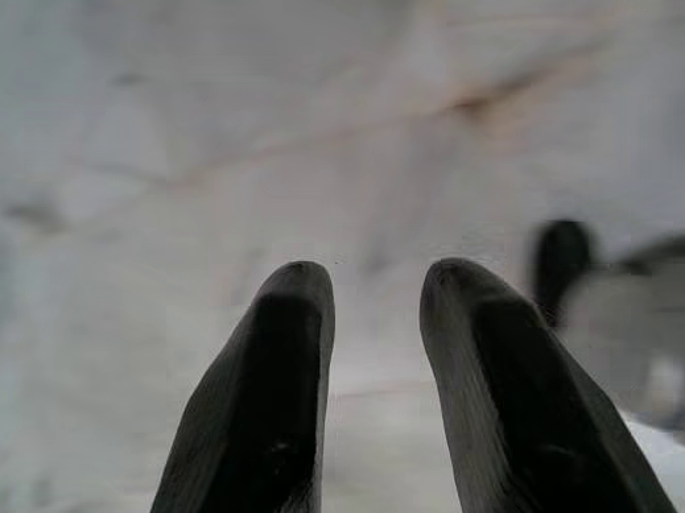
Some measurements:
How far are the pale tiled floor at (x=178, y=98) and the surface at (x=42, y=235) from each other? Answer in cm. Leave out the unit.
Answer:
30.2
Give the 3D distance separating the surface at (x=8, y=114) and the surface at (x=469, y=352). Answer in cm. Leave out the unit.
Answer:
97.5
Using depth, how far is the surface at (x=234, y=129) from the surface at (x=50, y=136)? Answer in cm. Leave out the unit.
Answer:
29.9
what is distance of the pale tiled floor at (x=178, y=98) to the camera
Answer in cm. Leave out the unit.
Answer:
79.5
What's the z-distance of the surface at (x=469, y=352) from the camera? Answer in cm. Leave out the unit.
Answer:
7.2
